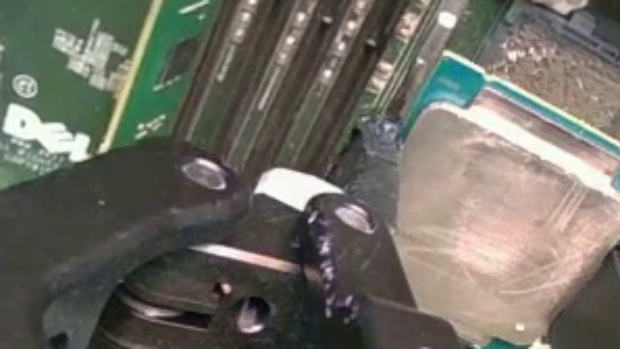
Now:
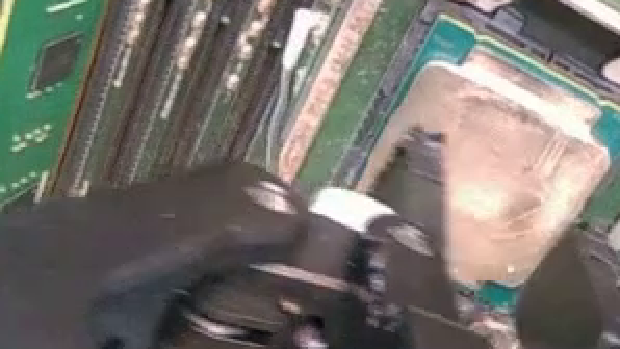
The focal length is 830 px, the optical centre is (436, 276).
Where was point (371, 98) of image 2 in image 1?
hidden
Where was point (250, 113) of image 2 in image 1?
[344, 105]
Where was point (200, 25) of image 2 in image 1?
[301, 25]
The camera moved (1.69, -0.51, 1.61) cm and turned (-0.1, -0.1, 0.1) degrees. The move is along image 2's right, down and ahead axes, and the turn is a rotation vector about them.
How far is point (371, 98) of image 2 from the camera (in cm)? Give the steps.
Same point in image 1: hidden, so can't triangulate
Depth ≈ 16.3 cm
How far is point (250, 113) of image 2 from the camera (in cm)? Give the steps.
Same point in image 1: (344, 105)
Lens distortion: small
Corrected for the turn = (344, 105) rotated by (0.1, 0.1, -0.1) degrees = (345, 104)
Parallax in x = 345 − 250 = 95 px
Pixels from centre = 345 − 436 = -91 px
Depth = (focal length × move right − pixels from centre × move ahead) ÷ parallax = (830 × 1.69 − (-91) × 1.61) ÷ 95 = (1402.7 − (-146.51)) ÷ 95 = 1549.21 ÷ 95 = 16.3 cm
